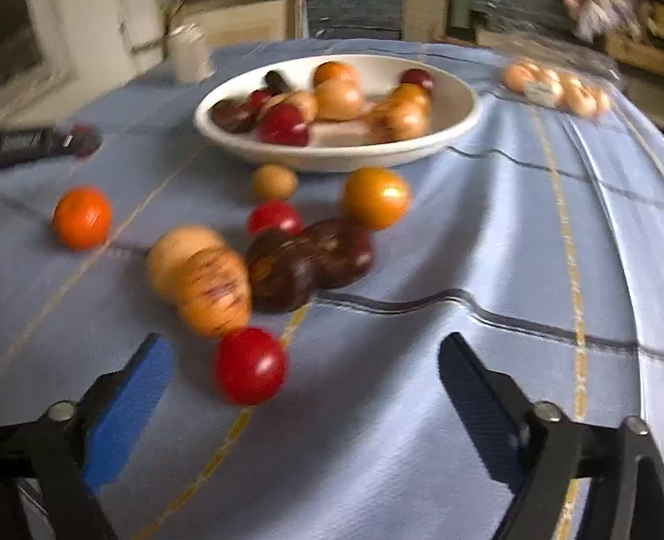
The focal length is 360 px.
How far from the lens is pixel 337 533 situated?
0.345ft

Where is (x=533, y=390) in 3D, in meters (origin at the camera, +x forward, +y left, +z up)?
(0.138, -0.091, -0.055)

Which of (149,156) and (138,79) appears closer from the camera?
(149,156)

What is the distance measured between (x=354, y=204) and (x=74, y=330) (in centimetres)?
17.8

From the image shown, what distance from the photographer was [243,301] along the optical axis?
0.490ft

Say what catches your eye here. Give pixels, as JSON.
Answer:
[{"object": "white bowl", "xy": [456, 125]}]

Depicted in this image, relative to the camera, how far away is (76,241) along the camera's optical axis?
19.8 cm

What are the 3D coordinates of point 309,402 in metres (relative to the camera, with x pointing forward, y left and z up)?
(0.144, 0.009, -0.056)

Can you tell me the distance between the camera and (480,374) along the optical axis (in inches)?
3.42

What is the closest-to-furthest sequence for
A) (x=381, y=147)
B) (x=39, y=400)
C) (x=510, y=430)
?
(x=510, y=430)
(x=39, y=400)
(x=381, y=147)

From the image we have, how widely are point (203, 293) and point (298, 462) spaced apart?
77 millimetres

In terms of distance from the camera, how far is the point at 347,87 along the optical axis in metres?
0.28

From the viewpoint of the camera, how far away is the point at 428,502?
4.39 inches

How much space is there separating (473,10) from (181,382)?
4.579ft

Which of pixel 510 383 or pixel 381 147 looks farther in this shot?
pixel 381 147

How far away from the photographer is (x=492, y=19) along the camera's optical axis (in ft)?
3.08

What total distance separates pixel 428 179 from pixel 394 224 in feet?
0.19

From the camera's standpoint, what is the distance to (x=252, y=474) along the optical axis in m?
0.12
